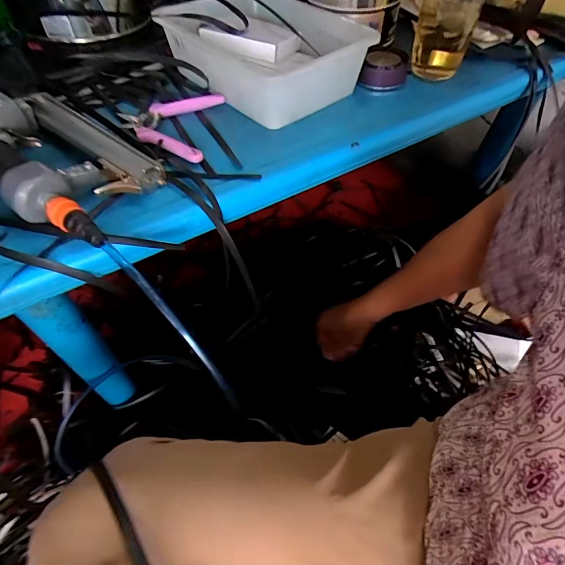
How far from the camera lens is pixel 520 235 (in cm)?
25.0

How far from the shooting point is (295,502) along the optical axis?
0.977 feet

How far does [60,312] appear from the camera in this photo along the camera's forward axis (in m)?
0.471

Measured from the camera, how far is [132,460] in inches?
12.74

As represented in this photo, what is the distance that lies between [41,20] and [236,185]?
0.421 metres

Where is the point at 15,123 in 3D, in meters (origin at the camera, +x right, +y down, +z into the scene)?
(-0.310, -0.185, 0.444)

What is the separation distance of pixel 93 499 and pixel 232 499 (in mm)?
103

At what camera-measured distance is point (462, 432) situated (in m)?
0.321

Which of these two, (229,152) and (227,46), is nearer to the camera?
(229,152)

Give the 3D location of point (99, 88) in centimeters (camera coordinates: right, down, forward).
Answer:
(-26.3, -27.8, 54.8)

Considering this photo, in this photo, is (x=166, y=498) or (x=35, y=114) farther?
(x=35, y=114)

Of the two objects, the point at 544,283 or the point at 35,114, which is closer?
the point at 544,283

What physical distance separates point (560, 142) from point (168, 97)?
50.9 cm

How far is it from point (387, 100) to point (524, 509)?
53.2cm

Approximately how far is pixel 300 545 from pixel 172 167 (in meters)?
0.394

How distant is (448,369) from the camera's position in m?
0.767

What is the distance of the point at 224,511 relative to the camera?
11.36 inches

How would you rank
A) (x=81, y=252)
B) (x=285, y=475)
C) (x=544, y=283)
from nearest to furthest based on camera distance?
(x=544, y=283), (x=285, y=475), (x=81, y=252)

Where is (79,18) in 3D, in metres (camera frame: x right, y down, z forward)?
(-0.293, -0.381, 0.549)

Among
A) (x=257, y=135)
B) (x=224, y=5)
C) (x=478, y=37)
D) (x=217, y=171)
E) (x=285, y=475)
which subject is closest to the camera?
(x=285, y=475)

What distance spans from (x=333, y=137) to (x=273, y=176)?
0.113 metres

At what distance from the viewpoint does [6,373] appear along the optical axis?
0.815m

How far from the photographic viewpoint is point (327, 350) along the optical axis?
0.600 meters
